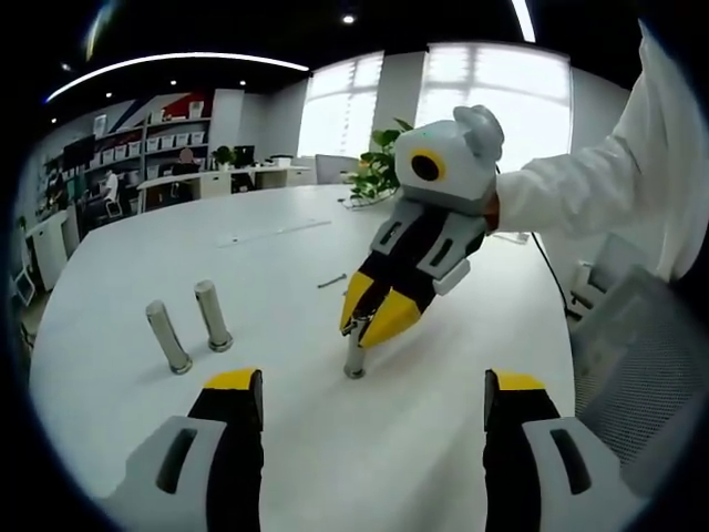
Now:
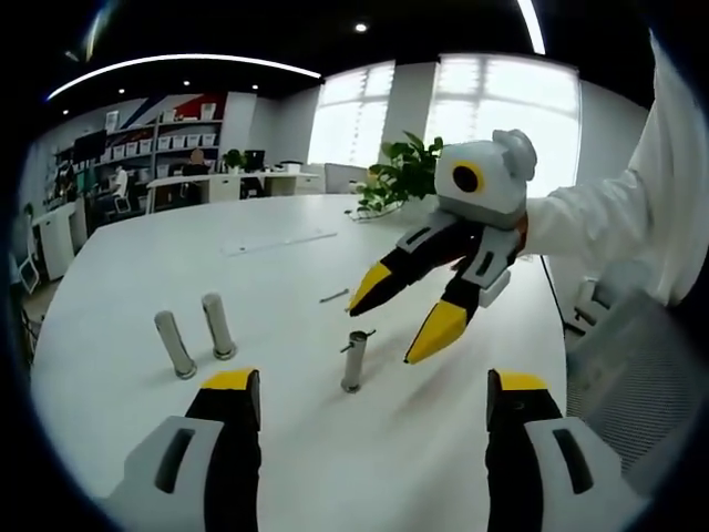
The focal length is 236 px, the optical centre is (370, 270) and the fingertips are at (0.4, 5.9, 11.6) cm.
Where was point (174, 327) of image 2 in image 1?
[166, 319]
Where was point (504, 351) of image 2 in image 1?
[506, 338]
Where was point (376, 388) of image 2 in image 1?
[380, 373]
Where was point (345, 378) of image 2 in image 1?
[347, 364]
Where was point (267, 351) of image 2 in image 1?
[264, 339]
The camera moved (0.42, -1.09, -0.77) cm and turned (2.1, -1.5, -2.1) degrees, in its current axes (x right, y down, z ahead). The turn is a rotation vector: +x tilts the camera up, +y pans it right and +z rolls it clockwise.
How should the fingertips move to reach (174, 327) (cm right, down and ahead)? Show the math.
Match in image 1: (166, 319)
Lens distortion: too large to triangulate
Depth by eye ≈ 14.1 cm
Right of the camera ≈ -16.3 cm
Down from the camera ≈ 4.7 cm
Offset = (right, down, depth) − fingertips = (-16.3, 4.7, 14.1) − (0.4, 5.9, 11.6) = (-16.7, -1.2, 2.5) cm
Is that point where the fingertips would close? no
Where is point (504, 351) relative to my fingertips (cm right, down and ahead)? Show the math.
Match in image 1: (506, 338)
Lens distortion: too large to triangulate
Depth by eye ≈ 26.7 cm
Right of the camera ≈ 18.1 cm
Down from the camera ≈ 10.9 cm
Offset = (right, down, depth) − fingertips = (18.1, 10.9, 26.7) − (0.4, 5.9, 11.6) = (17.7, 5.0, 15.1) cm
Is that point where the fingertips would close? no
